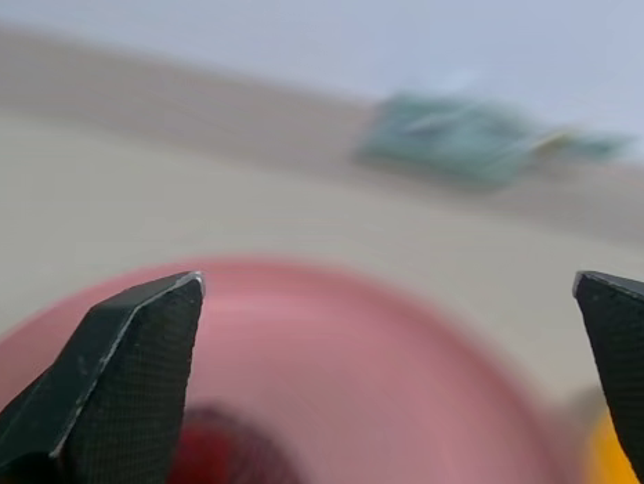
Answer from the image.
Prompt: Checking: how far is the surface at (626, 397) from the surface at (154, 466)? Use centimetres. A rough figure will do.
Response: 7

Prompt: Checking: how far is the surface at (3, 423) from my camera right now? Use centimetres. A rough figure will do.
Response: 6

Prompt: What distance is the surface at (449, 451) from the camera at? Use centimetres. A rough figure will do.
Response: 19

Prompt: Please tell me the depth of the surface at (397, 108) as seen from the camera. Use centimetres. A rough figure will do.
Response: 51

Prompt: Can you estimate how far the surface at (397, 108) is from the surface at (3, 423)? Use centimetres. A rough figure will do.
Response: 49

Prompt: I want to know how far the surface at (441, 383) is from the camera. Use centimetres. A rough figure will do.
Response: 21

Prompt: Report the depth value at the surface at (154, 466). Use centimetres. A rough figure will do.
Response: 8

